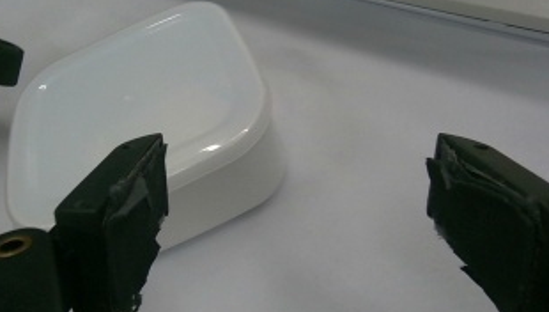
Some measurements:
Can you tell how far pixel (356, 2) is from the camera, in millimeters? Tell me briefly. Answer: The range from the camera to pixel (356, 2) is 277 mm.
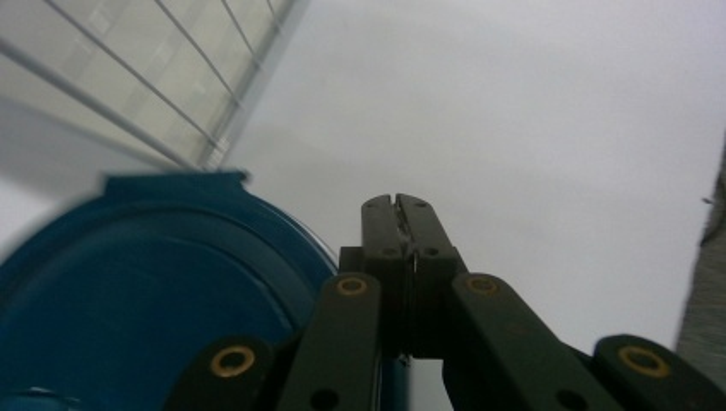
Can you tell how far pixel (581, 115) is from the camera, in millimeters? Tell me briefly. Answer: The range from the camera to pixel (581, 115) is 189 mm.
